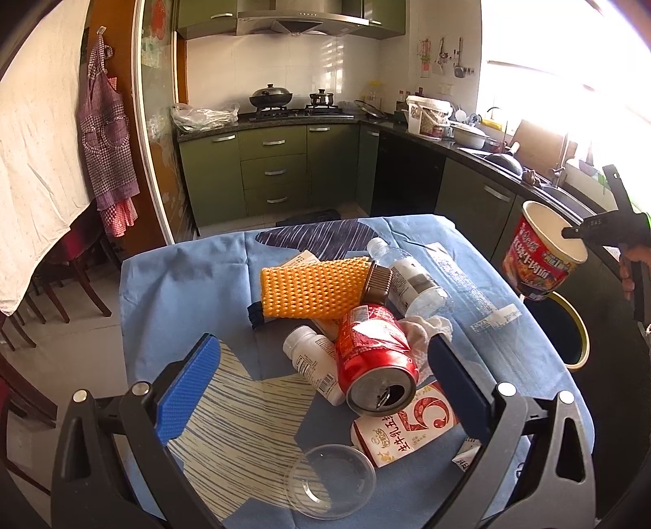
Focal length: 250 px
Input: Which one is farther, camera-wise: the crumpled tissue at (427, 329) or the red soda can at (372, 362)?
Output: crumpled tissue
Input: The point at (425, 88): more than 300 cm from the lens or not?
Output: nope
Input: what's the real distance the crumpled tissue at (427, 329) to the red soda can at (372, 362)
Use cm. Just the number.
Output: 10.8
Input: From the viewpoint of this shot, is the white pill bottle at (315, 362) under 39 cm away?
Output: yep
